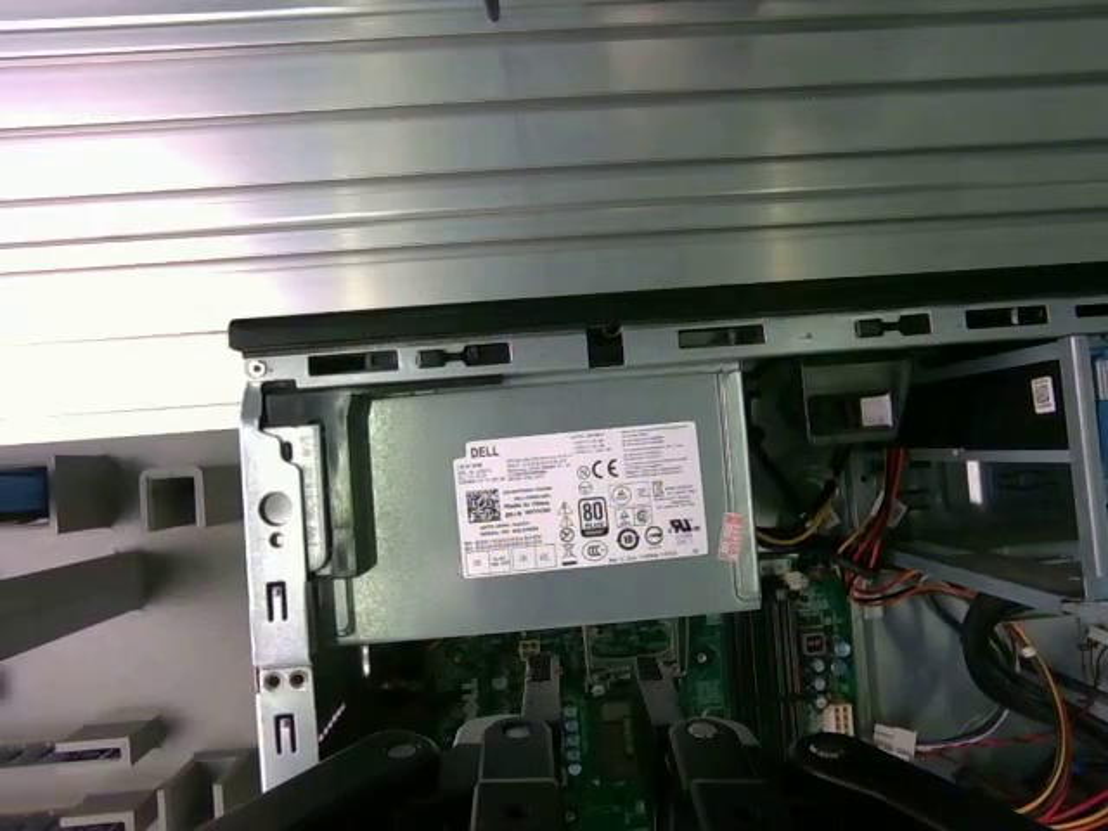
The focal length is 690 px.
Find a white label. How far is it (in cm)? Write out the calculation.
Location: (591, 497)
Edge pixels: (457, 511), (701, 488)
Apparent span = √((701 − 457)² + (511 − 488)²) = 245 px
Real span ≈ 7.7 cm
Distance from the camera = focal length × real span ÷ apparent span = 690 × 7.7 ÷ 245 = 21.7 cm
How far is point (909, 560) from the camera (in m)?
0.318
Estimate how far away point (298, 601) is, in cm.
19.7
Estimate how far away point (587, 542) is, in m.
0.215
